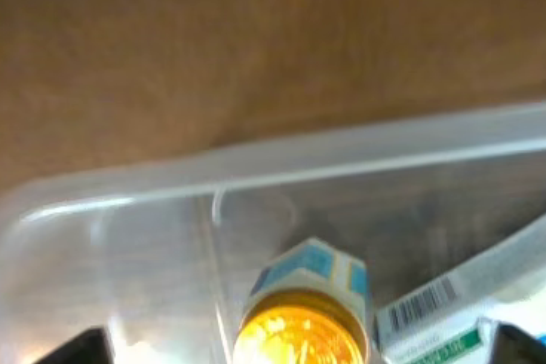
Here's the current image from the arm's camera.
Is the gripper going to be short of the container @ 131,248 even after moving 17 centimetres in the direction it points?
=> Nope.
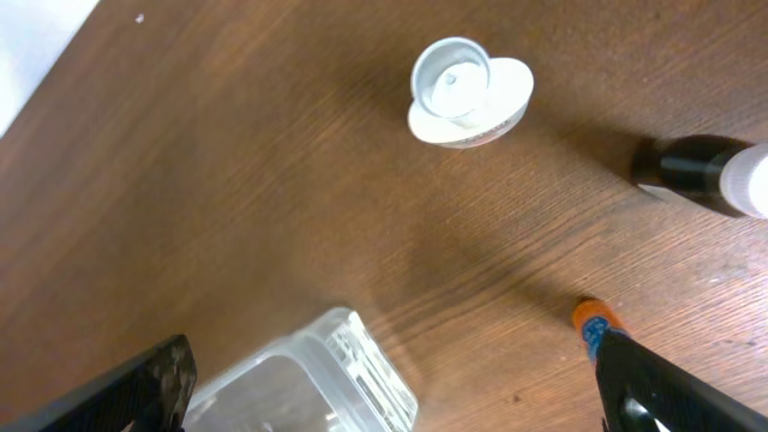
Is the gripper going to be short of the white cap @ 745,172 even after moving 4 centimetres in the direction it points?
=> Yep.
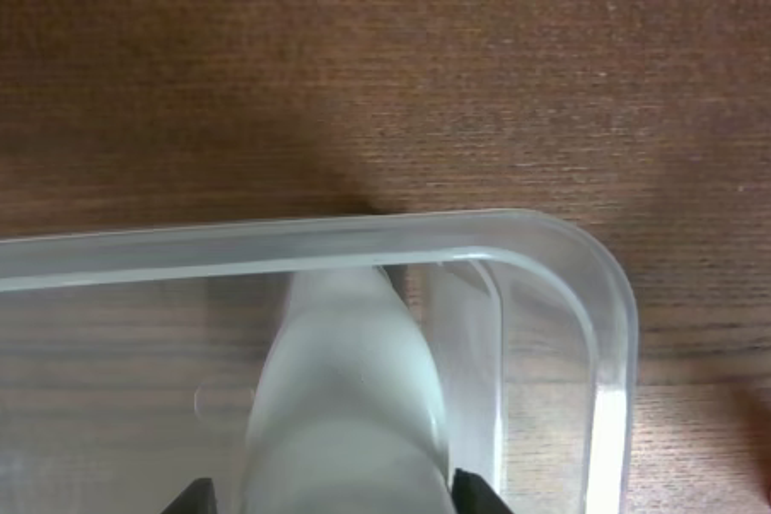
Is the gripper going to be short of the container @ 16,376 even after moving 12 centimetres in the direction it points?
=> Nope.
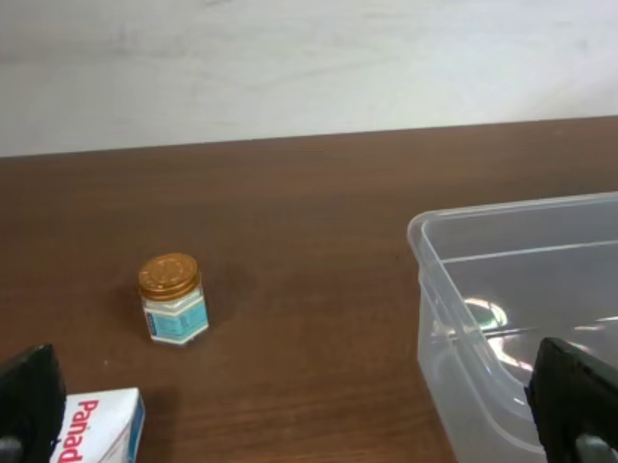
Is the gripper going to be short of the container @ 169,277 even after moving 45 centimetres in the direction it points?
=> Nope.
